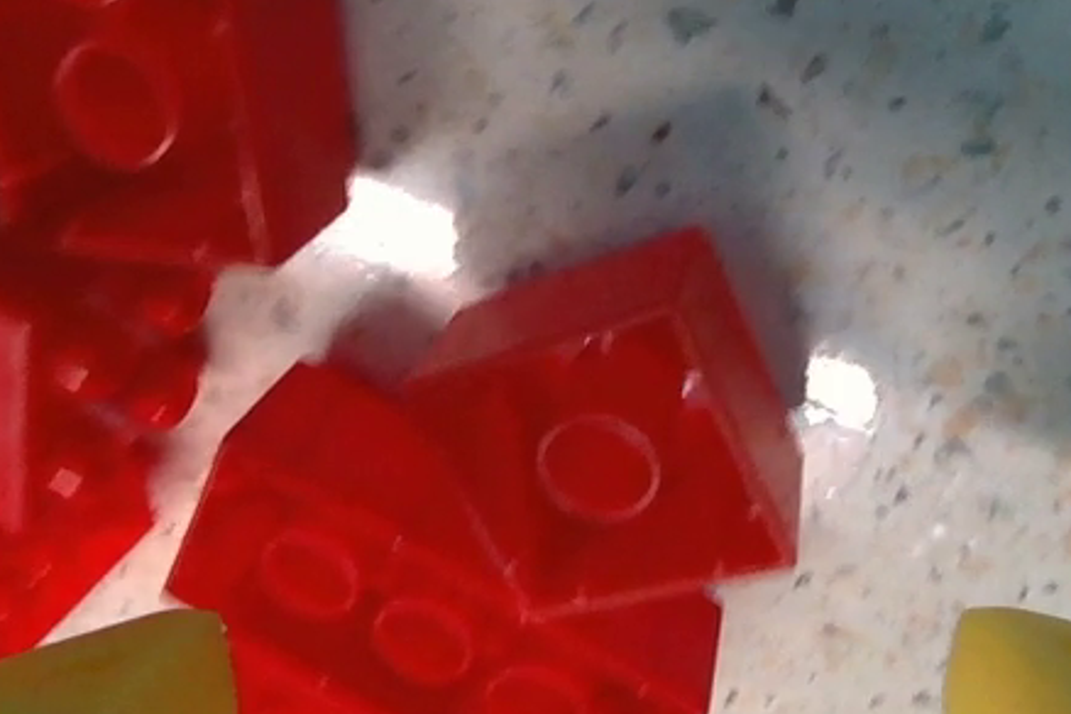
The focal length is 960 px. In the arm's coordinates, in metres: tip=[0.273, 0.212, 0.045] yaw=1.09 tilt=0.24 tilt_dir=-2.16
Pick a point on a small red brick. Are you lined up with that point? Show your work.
Small red brick: pixel (605, 438)
Spot straight below the gripper: (611, 581)
Gap right in the picture ≈ -0.002 m
Gap up in the picture ≈ 0.016 m
Picture right, in the arm's axes = (cos(yaw), sin(yaw)) = (cos(1.09), sin(1.09)) = (0.462, 0.887)
Picture up, in the arm's axes = (-sin(yaw), cos(yaw)) = (-0.887, 0.462)
Move = gap right × picture right + gap up × picture up = -0.002 × (0.462, 0.887) + 0.016 × (-0.887, 0.462) = (-0.015, 0.006) m
New position = tip + move = (0.273, 0.212) + (-0.015, 0.006) = (0.258, 0.218) m
Distance to move = √((-0.015)² + 0.006²) = 0.016 m
Lined up (within 0.02 m)? 0.016 < 0.02, so yes
